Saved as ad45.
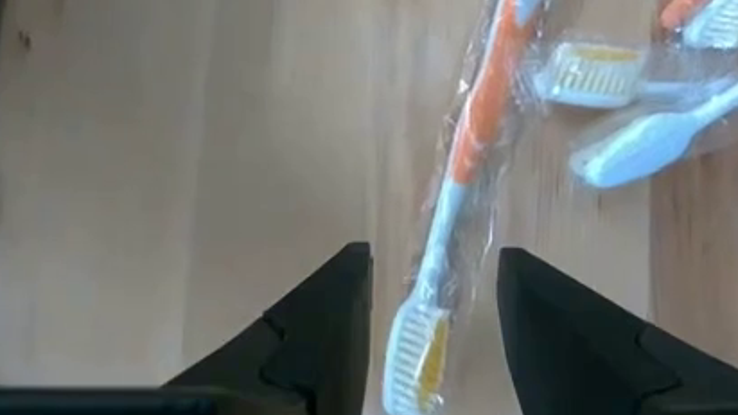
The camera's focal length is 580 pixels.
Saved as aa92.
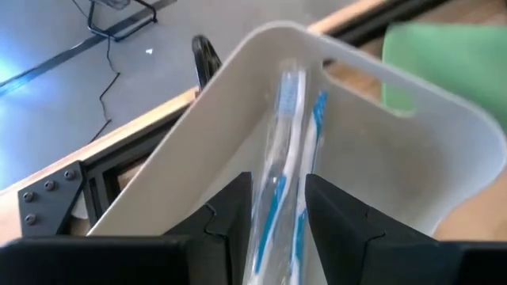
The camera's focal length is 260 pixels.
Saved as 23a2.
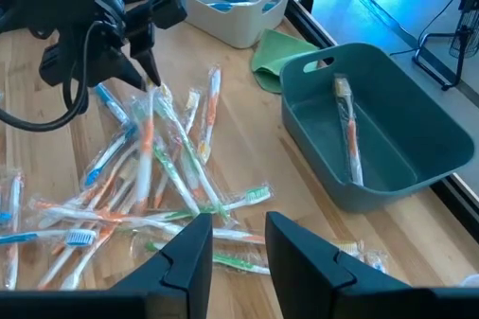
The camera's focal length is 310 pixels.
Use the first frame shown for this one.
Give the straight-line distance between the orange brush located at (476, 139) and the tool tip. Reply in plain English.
It's 7.1 centimeters.

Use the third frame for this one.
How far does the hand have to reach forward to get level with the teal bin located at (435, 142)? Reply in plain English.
Around 23.9 centimeters to go.

